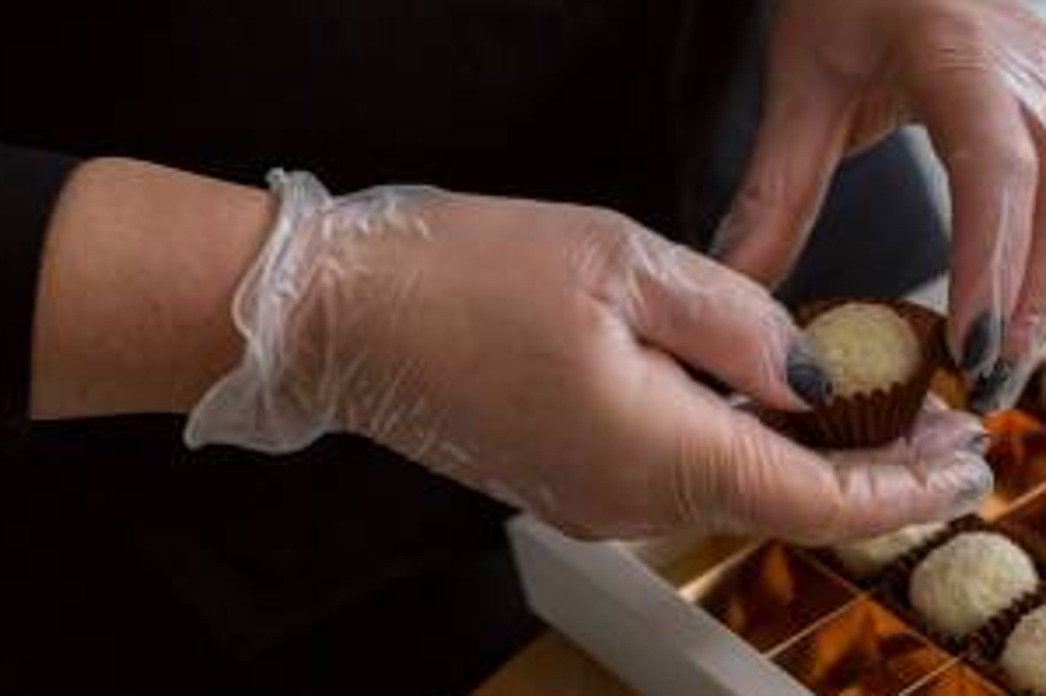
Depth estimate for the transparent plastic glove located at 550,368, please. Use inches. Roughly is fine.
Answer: approximately 27 in
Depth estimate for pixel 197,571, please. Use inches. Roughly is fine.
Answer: approximately 31 in
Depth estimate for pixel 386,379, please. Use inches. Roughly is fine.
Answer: approximately 28 in
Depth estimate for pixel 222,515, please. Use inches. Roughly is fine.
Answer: approximately 31 in
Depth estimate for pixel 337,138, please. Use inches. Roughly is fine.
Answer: approximately 30 in
